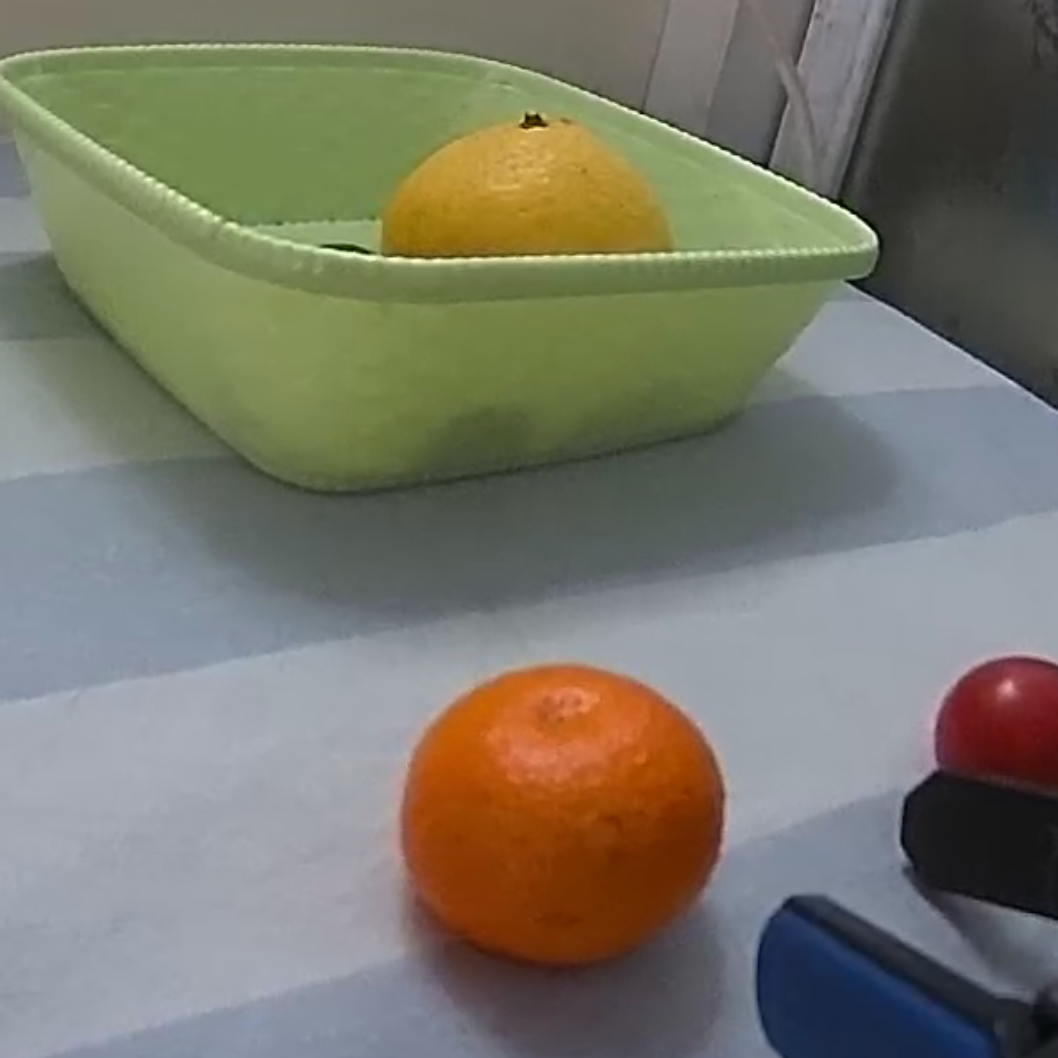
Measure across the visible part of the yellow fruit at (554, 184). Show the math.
Physical size ≈ 5.4 cm
Edge pixels: (397, 188), (646, 182)
Size in pixels = √((646 − 397)² + (188 − 182)²) = 249 px
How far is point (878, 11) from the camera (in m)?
0.522
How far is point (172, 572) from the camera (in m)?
0.225
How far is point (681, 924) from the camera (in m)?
0.178
